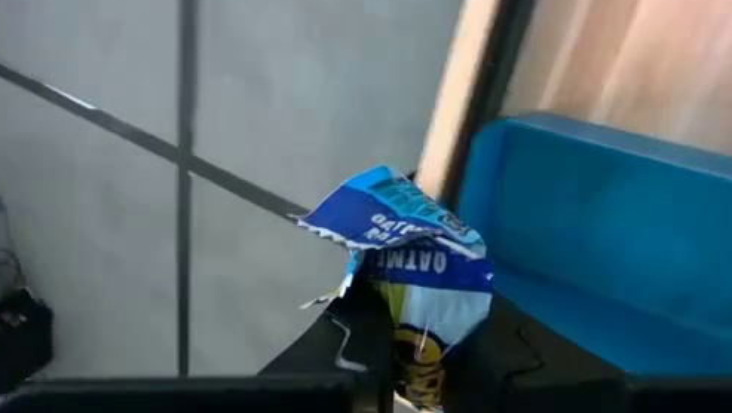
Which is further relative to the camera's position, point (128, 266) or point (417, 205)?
point (128, 266)

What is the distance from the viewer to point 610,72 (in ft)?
0.90

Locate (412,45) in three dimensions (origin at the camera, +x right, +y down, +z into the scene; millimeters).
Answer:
(111, -389, 1147)

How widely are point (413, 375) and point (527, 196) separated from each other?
0.877ft

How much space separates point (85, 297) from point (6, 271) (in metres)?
0.65

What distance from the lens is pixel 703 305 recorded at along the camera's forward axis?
299 millimetres

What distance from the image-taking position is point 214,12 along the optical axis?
1.38 meters

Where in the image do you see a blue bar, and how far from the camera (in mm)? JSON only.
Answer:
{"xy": [401, 275], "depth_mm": 81}

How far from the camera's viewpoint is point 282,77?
1.36 m

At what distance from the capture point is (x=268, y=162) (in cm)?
150.1

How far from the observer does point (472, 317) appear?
0.07 metres

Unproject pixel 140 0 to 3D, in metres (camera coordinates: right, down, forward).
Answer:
(-0.715, -0.652, 1.496)

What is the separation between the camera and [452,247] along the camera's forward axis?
0.08 meters

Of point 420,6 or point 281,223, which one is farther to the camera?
point 281,223

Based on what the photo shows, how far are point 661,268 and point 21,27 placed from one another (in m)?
2.28

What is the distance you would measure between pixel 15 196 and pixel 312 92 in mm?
1906

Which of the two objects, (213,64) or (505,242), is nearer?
(505,242)

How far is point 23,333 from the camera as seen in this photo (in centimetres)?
253.3
